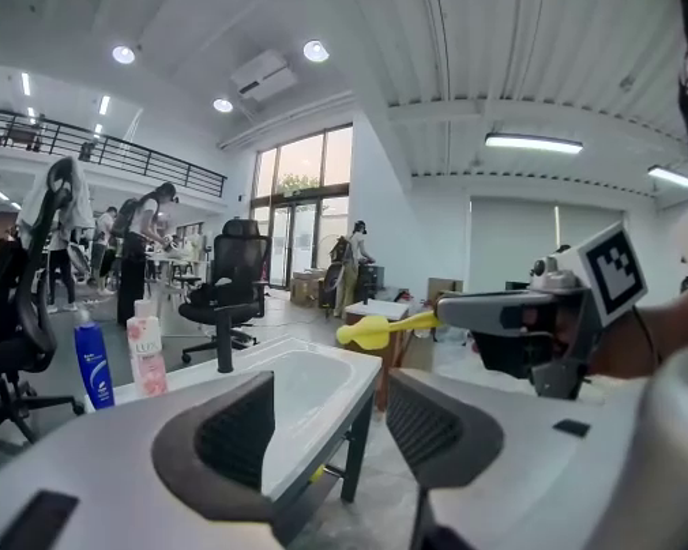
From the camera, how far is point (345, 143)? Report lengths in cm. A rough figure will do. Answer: 432 cm, roughly.
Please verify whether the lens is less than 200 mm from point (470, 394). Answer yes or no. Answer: yes
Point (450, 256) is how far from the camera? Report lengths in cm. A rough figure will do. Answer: Close to 340 cm.
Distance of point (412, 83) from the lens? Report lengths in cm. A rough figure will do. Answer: That's 154 cm.
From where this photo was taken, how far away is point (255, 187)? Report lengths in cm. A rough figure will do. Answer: That's 548 cm.
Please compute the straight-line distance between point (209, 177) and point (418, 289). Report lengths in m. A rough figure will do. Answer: roughly 6.55 m
